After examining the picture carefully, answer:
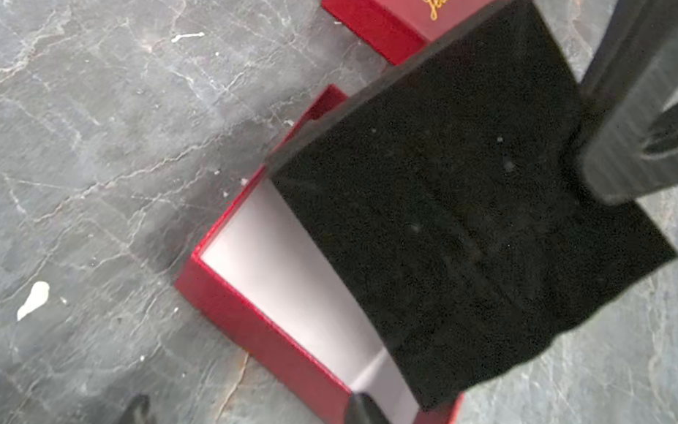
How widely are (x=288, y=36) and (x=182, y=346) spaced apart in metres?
0.139

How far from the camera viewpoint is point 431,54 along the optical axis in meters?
0.120

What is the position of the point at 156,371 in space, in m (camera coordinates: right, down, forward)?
(-0.055, 0.044, 0.147)

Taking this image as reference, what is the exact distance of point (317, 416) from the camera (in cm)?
16.3

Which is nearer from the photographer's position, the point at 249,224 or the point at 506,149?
the point at 506,149

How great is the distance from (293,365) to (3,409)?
80 millimetres

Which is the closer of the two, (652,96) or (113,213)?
(652,96)

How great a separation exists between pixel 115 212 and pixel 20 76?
2.45 inches

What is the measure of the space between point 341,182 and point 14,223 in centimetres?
10.4

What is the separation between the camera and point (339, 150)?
0.124 metres

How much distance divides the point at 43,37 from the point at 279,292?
129mm

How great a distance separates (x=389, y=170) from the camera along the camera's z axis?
12.7 centimetres

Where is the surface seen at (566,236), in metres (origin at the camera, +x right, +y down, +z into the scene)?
(0.055, 0.004, 0.138)

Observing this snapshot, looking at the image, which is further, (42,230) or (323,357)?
(323,357)

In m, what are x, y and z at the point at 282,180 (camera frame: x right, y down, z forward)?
(-0.015, -0.008, 0.126)

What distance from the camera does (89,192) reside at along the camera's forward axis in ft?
0.512

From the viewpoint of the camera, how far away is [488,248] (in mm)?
136

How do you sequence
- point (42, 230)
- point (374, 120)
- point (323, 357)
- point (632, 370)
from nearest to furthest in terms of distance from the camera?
point (374, 120) → point (42, 230) → point (323, 357) → point (632, 370)

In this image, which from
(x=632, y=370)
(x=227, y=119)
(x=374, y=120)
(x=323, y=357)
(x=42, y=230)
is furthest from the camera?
(x=632, y=370)

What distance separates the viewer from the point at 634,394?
0.221 m

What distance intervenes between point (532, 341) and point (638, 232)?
0.119ft

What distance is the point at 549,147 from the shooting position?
13.0cm

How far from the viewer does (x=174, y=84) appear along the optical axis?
187mm
